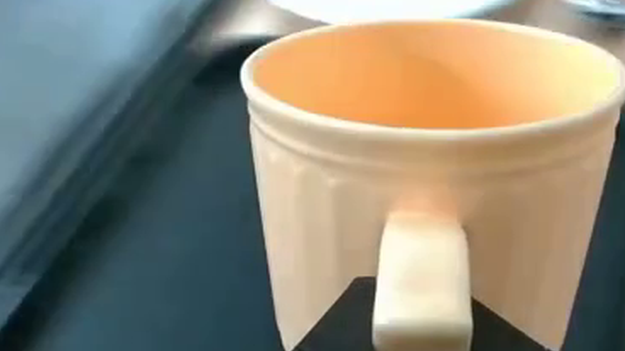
The camera sees the spot at <185, 273> at a depth of thirty-five centimetres.
From where the picture was taken, the spot at <94, 34> is about two hundred sixteen centimetres away.
From where the picture was taken, the spot at <316, 90> is about fifteen centimetres away.
Seen from the camera, the spot at <403, 117> lies at a depth of sixteen centimetres.
The camera is separated from the spot at <396, 275> by eight centimetres.
In the real scene, the spot at <396, 275> and the spot at <185, 273> are separated by twenty-nine centimetres, point to point.
Comparing the spot at <500, 209> with the spot at <95, 319>, the object at greater depth is the spot at <95, 319>.
Going straight from the spot at <403, 117> to the spot at <316, 90> covers three centimetres.
